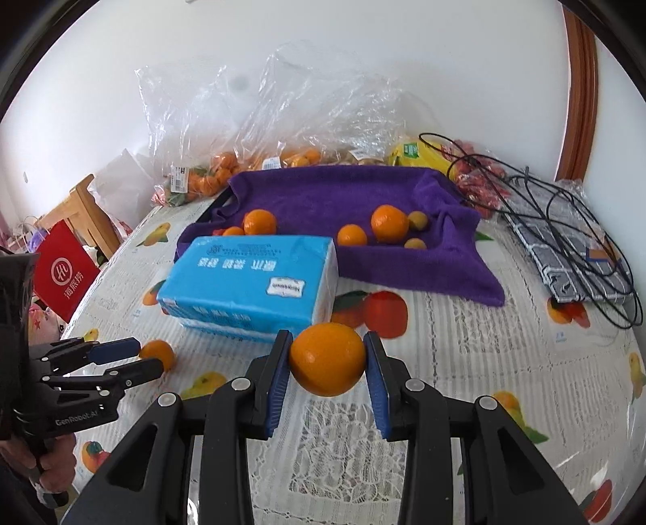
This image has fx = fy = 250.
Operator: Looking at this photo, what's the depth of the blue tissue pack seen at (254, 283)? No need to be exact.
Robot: about 0.18 meters
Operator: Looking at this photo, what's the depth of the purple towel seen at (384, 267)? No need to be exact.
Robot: about 0.23 meters
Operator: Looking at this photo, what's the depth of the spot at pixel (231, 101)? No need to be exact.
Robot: about 0.39 meters
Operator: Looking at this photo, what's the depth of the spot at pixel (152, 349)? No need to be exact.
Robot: about 0.18 meters
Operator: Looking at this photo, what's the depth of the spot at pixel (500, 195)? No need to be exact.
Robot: about 0.28 meters
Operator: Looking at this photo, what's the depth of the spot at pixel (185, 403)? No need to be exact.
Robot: about 0.07 meters
